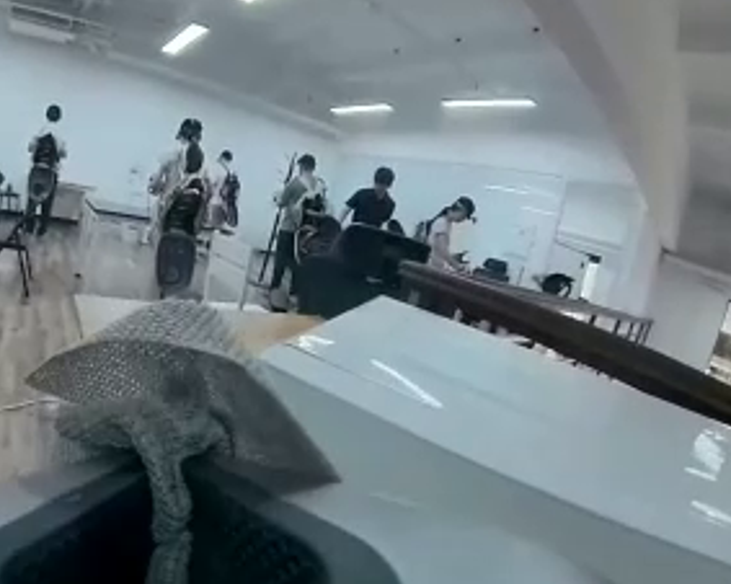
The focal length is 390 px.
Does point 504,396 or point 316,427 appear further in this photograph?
point 504,396

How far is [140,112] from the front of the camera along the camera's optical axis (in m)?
4.71

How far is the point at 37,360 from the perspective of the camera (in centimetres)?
155.7

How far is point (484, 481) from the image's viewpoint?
0.536ft

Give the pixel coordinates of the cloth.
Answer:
(158,368)

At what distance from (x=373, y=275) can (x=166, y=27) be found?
222.73 inches

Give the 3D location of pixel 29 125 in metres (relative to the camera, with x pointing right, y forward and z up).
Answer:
(-4.363, 3.663, 2.373)

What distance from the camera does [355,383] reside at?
194 millimetres

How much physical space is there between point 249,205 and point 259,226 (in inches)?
15.73

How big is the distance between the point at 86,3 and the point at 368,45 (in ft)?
13.12

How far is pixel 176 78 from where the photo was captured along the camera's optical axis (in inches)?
195.16

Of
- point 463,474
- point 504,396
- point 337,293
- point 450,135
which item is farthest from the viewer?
point 450,135

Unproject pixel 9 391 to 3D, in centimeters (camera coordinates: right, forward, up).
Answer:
(-153.1, 123.2, -51.1)

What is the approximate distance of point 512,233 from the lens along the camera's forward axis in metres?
5.64

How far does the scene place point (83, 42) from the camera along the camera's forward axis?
379.3 centimetres

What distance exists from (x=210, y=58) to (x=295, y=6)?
1.81 metres

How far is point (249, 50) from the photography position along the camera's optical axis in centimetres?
556.8

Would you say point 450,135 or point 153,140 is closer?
point 153,140
